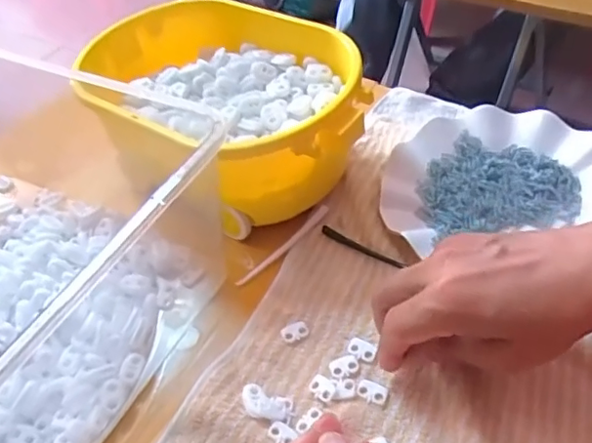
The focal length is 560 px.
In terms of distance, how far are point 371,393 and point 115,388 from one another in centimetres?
16.2

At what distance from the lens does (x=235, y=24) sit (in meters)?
0.500

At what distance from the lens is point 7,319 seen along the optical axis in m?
0.388

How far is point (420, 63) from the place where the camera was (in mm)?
1383

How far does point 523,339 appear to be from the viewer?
28.7cm

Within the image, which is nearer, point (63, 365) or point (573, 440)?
point (573, 440)

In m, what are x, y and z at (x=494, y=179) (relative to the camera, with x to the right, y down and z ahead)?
(0.156, -0.033, 0.439)

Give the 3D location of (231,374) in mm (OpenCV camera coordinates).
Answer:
(-42, 99, 363)

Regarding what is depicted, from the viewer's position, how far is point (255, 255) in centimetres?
44.8

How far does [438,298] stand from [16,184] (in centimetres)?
39.5

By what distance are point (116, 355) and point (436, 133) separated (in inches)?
11.99

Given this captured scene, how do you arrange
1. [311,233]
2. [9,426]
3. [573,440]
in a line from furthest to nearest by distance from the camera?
[311,233]
[9,426]
[573,440]

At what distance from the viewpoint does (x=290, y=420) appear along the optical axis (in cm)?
34.1

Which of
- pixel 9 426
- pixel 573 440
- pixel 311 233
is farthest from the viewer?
pixel 311 233

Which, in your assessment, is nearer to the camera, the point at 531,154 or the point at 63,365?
the point at 63,365

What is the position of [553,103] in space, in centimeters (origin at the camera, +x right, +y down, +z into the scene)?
(55.4, -25.3, 119.9)

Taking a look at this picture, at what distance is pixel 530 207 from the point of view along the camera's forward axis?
421 mm

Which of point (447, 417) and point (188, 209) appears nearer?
point (447, 417)

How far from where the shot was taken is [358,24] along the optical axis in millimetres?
1139

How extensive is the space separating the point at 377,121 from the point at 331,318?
21.5 cm

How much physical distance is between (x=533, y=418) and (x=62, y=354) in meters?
0.299

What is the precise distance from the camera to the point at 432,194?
436 millimetres

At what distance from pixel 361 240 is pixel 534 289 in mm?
162
